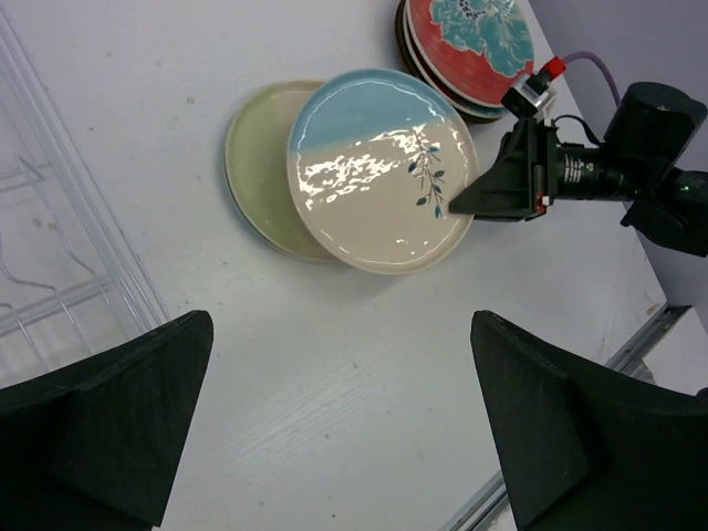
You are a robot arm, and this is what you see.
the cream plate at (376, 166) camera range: 44.1 cm
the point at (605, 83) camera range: 73.6 cm
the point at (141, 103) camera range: 41.6 cm
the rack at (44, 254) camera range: 36.0 cm
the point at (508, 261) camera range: 59.6 cm
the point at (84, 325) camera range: 36.4 cm
